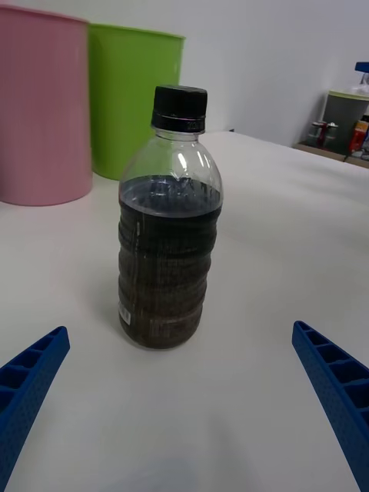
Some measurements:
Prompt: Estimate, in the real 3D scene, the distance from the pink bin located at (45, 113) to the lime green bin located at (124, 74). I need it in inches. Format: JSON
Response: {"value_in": 5.5}

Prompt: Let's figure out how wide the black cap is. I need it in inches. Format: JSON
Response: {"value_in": 1.1}

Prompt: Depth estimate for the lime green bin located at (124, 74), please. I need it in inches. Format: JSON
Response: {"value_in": 16.9}

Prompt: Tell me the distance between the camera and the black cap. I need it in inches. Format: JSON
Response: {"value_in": 6.4}

